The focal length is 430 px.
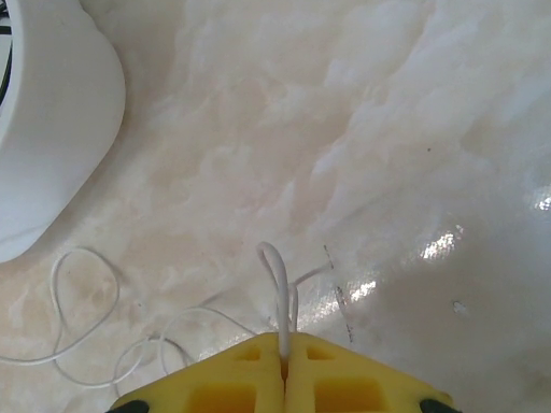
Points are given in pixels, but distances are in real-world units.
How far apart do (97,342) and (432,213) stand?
0.559 ft

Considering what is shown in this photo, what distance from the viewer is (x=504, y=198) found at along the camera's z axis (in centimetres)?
13.8

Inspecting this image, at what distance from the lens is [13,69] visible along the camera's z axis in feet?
0.462

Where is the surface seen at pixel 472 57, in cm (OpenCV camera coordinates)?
(6.8, -5.1, 14.2)

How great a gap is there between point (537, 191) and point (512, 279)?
0.029 m

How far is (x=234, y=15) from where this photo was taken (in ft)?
0.595

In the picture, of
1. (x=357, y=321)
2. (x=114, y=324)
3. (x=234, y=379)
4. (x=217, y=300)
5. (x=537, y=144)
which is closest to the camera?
(x=234, y=379)

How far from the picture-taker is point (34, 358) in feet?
0.757

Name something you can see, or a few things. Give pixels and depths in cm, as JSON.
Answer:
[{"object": "worktop", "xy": [418, 95], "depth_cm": 15.0}]

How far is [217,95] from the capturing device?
184 millimetres

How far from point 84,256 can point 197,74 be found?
0.109 metres

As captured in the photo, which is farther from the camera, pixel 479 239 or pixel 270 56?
pixel 270 56

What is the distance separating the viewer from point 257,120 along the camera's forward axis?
17.6 cm

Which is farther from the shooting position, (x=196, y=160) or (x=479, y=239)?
(x=196, y=160)

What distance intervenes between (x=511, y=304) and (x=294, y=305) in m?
0.076

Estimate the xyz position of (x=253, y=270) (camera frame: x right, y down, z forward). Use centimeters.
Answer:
(-0.9, 2.6, 17.6)

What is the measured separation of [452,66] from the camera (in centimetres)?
14.5

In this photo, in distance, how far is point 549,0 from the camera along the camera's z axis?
0.133 meters
